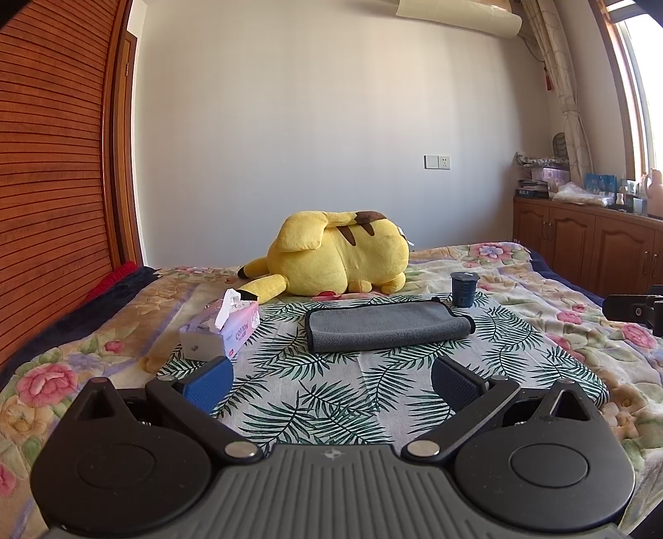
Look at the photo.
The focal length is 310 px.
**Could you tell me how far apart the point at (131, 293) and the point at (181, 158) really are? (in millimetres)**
Somewhere around 1169mm.

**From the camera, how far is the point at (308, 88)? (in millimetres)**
The depth is 1437mm.

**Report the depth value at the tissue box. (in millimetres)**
Roughly 428mm from the viewpoint.

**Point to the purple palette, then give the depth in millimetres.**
No purple palette in view, so I can't say.

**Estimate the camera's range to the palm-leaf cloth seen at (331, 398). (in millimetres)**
Somewhere near 352mm.

